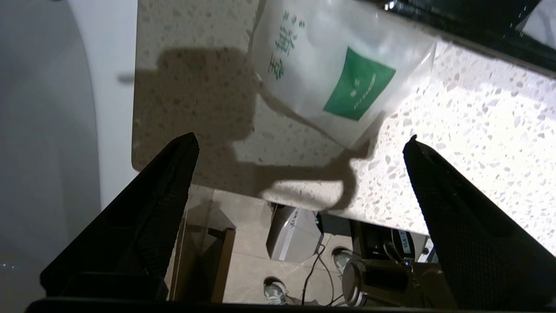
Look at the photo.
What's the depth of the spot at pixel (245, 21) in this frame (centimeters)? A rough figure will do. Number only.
13
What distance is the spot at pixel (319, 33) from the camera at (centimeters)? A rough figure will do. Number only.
11
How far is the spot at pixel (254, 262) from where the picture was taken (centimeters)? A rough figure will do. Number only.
146
